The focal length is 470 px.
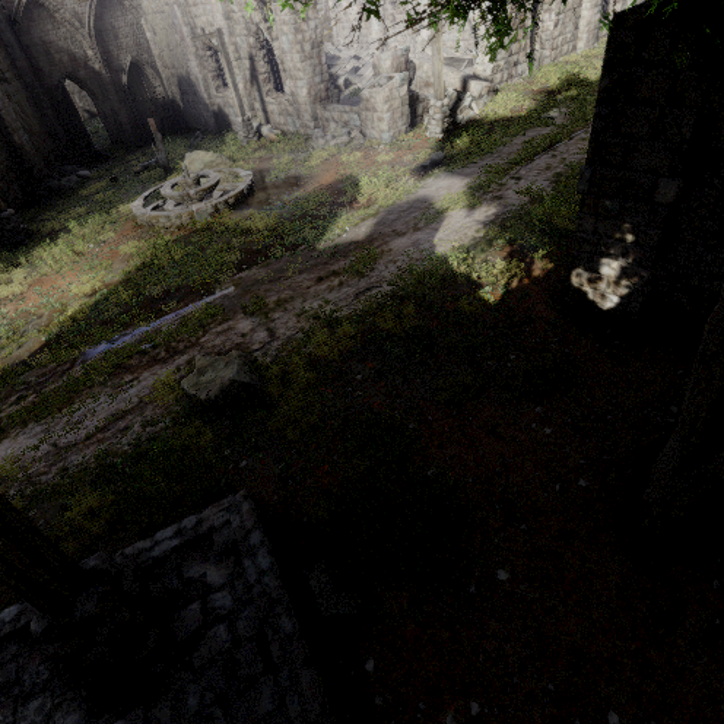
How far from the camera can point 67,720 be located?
456 cm

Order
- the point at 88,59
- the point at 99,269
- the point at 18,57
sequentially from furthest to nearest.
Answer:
1. the point at 88,59
2. the point at 18,57
3. the point at 99,269

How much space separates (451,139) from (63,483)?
1573 centimetres

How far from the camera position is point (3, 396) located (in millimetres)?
9557

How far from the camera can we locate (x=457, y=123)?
1779cm

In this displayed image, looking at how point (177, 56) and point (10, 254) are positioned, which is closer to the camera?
point (10, 254)

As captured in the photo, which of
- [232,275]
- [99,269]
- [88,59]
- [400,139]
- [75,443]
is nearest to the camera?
[75,443]

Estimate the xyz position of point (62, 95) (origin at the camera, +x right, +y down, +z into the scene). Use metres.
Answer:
(-16.83, -14.99, 25.22)

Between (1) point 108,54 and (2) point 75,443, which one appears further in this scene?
(1) point 108,54

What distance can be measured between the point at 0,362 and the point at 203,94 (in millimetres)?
21761

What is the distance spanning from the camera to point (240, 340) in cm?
957

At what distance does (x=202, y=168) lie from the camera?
18733 millimetres

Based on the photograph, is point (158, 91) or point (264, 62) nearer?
point (264, 62)

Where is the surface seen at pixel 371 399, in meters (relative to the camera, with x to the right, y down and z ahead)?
(0.17, 0.60, 7.87)

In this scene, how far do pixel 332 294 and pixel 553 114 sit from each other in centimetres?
1249

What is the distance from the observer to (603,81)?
20.3 feet

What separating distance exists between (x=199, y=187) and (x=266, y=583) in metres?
13.8

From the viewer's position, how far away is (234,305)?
10.6 meters

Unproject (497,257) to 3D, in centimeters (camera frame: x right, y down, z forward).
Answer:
(305, -237, 1039)

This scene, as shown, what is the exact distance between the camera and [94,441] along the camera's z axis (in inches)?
320

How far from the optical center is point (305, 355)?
895 centimetres

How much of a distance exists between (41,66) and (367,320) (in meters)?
27.4

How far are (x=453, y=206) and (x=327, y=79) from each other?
458 inches
